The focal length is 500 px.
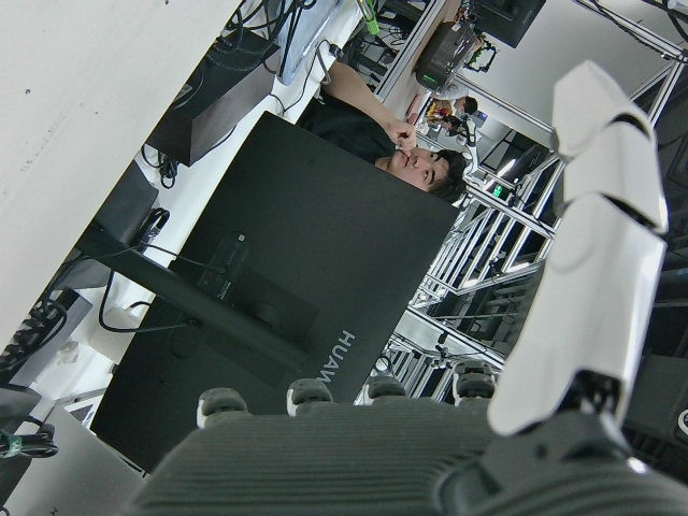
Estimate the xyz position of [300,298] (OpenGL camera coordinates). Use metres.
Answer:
(-0.061, -0.050, -0.677)

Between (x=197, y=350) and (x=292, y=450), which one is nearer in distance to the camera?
(x=292, y=450)

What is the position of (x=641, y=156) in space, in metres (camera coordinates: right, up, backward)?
(0.053, 0.019, -0.089)

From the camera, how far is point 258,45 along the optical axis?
704mm

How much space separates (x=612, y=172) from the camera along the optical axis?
0.087 metres

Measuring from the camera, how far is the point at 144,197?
690mm

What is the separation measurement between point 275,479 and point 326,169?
630mm

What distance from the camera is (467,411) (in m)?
0.101

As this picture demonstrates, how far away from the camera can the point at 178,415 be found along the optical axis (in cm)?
69.4

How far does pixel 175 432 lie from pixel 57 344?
8.15 inches

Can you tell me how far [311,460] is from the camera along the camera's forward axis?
0.089 m

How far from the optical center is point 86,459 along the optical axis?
79.9 centimetres

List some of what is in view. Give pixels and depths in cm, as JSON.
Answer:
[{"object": "person", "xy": [398, 133], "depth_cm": 151.5}]

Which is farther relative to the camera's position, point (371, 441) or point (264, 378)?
point (264, 378)

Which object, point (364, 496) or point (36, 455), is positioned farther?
point (36, 455)

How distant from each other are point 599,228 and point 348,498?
0.203 feet

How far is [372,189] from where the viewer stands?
0.680 m

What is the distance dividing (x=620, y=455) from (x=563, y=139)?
60mm
